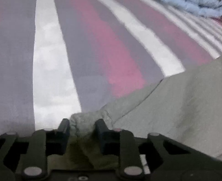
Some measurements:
(1) What is the distance between the pants at pixel (190, 101) and the point at (15, 79), measured point to point? Use centimeters. Spell it out.
Solution: Twenty-four centimetres.
(2) Based on this photo, what's the distance between the point at (177, 91) and the point at (2, 140)? Use centimeters. Spell it out.
Solution: Twenty-two centimetres.
(3) Estimate the distance from the camera to the point at (97, 9). Use centimeters. Spell it out.
Solution: Forty-three centimetres.
(4) Estimate depth: the pants at pixel (190, 101). Use centimeters. Spell it out.
Solution: Twenty-three centimetres.
(5) what is distance of the point at (73, 42) to the camera
Use centimeters. Spell it out.
Solution: Twenty-eight centimetres.
(6) Give the depth of the point at (177, 91) relative to the camera. Use centimeters. Spell it out.
Solution: Twenty-four centimetres.
